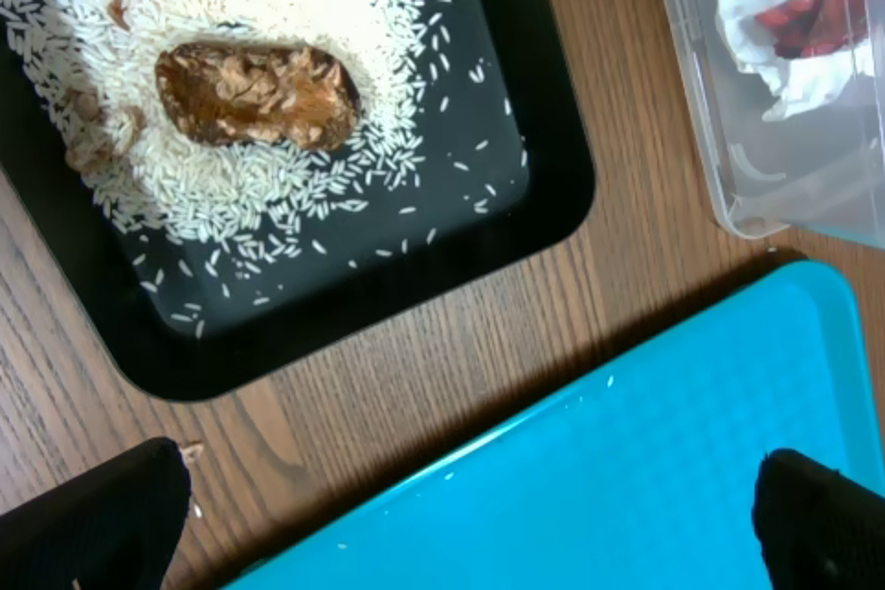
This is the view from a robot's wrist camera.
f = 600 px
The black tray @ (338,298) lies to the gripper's left.
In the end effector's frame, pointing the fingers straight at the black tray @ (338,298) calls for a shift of 5.7 centimetres to the left and 5.1 centimetres down.
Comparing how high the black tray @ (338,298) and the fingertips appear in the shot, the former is higher.
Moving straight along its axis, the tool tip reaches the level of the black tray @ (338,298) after 14.6 centimetres.
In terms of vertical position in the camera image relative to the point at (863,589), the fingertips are further up.
